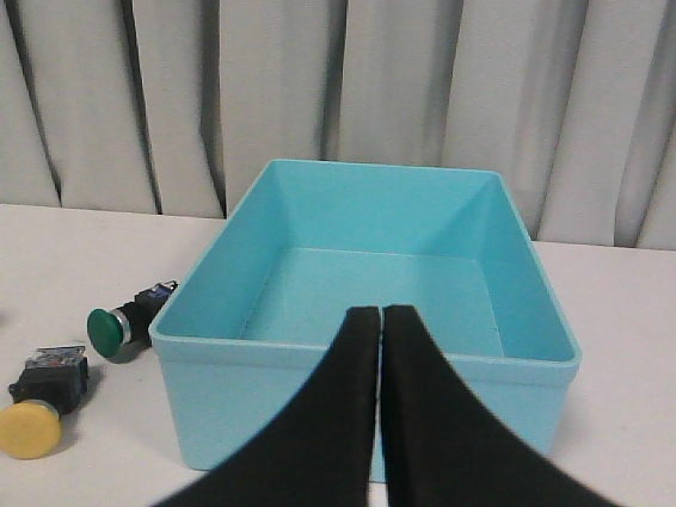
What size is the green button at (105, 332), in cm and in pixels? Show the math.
True size ≈ 3.6 cm
Endpoints: (94, 309), (115, 352)
Size in the image = √((115 − 94)² + (352 − 309)²) = 48 px
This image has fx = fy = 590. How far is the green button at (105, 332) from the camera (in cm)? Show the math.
Depth = focal length × true size ÷ size in the image = 590 × 3.6 ÷ 48 = 44.2 cm
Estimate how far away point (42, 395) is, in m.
0.383
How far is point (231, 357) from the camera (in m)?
0.321
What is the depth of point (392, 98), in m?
0.619
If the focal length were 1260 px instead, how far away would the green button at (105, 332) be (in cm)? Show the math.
Depth = focal length × true size ÷ size in the image = 1260 × 3.6 ÷ 48 = 94.5 cm
